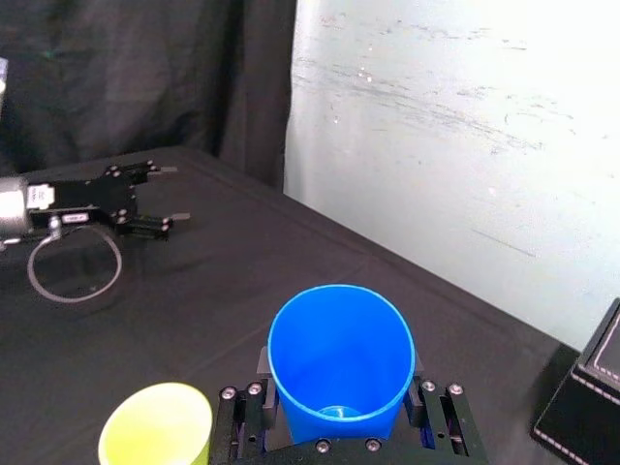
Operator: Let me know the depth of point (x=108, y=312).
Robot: 42.6 cm
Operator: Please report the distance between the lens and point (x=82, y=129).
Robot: 75.4 cm
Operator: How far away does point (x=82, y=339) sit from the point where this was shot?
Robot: 39.0 cm
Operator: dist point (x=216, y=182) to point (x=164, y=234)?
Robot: 35.0 cm
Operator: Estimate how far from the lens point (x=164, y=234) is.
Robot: 40.4 cm
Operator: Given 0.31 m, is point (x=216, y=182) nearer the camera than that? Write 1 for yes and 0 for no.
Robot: 0
